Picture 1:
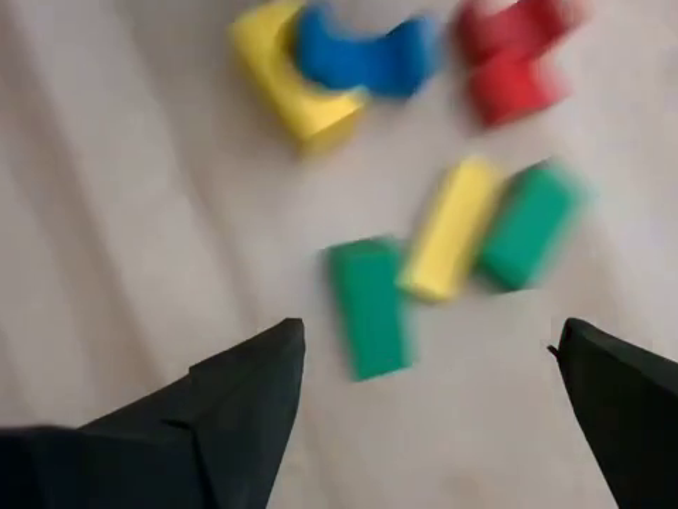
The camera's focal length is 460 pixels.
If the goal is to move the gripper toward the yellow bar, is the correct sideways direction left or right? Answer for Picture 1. right
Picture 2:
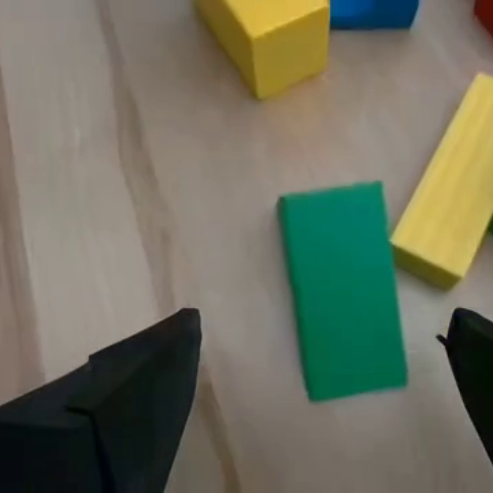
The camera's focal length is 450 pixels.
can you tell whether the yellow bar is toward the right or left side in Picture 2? right
